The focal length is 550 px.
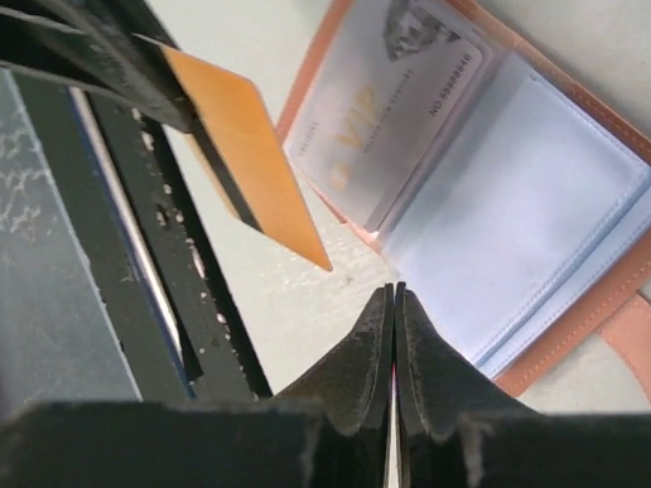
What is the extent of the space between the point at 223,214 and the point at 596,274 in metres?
0.20

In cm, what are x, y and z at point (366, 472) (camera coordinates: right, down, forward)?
(0.4, 2.0, 4.7)

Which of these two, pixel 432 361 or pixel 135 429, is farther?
pixel 432 361

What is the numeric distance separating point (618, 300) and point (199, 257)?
9.02 inches

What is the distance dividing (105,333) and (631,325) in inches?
14.11

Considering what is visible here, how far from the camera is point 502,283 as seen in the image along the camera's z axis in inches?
7.83

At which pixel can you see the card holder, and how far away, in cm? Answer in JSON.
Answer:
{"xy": [396, 78], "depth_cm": 20.5}

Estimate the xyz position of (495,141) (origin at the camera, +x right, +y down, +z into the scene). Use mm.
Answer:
(61, -36, 187)

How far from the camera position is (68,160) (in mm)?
389

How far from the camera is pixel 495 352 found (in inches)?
7.73

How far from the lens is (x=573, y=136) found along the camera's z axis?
16.7cm

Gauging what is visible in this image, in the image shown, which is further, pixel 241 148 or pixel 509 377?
pixel 509 377

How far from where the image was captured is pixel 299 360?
29.1cm

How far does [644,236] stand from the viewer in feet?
0.53

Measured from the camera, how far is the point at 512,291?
0.644ft

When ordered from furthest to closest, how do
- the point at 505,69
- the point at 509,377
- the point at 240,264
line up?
1. the point at 240,264
2. the point at 509,377
3. the point at 505,69

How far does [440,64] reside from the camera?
192 mm

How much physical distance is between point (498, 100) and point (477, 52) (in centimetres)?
1.8
